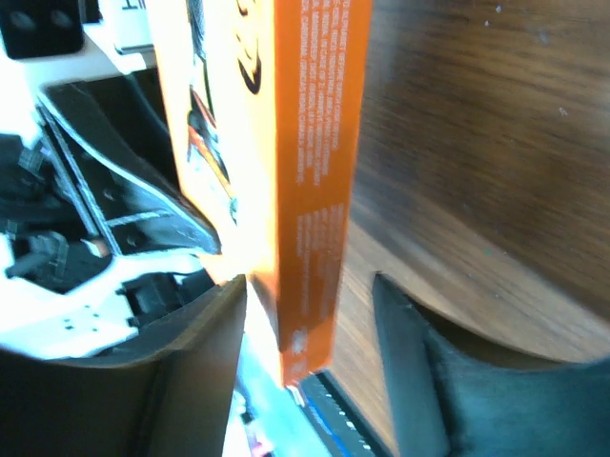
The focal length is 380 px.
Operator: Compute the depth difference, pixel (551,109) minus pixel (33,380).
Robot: 7.8 cm
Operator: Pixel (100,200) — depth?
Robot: 20.6 cm
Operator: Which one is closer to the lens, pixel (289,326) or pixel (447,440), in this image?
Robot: Pixel (447,440)
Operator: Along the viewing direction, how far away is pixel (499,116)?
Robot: 13.3 cm
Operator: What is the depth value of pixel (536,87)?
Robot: 11.9 cm
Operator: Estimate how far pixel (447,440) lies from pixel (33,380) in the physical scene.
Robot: 6.7 cm
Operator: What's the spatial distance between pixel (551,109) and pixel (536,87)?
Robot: 0.9 cm
